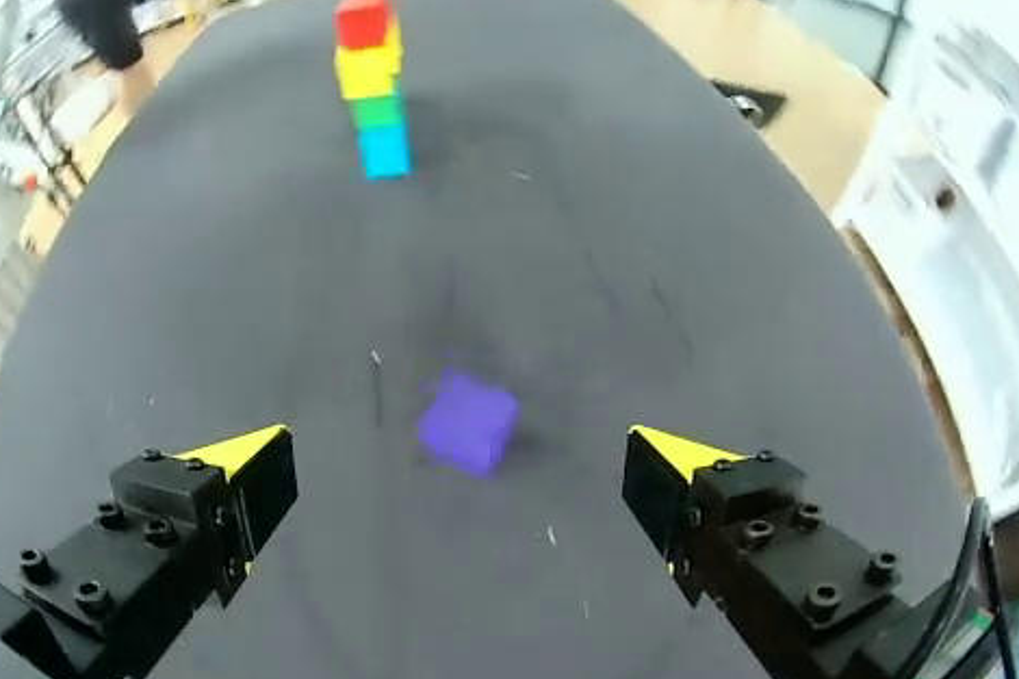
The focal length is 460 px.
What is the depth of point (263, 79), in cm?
45.3
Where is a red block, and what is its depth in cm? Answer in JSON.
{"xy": [363, 11], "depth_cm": 24.9}
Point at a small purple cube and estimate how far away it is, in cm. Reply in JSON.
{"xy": [469, 419], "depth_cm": 17.4}
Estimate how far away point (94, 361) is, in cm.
22.8
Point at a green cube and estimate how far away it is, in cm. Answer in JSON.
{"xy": [371, 113], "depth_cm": 29.1}
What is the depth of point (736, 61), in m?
2.125
